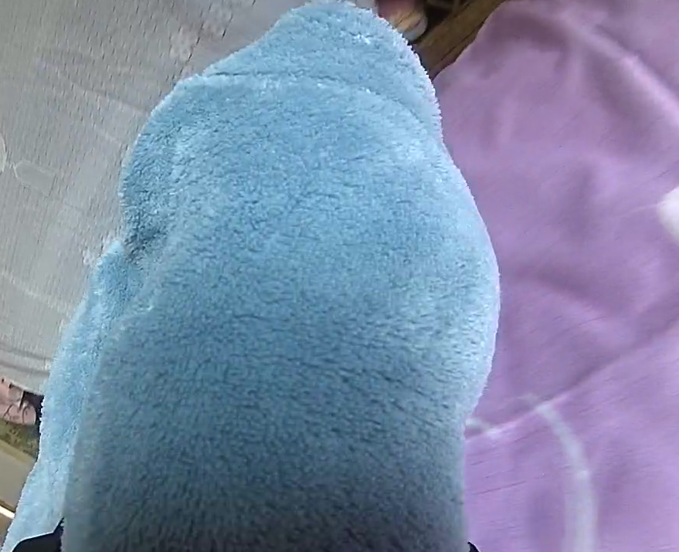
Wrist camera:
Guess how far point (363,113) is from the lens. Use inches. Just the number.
4.1
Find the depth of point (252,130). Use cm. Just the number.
9.9
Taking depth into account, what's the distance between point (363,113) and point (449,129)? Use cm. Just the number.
24.1
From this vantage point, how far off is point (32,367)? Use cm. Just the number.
103.0
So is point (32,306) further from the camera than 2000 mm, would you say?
no
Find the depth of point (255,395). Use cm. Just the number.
7.3
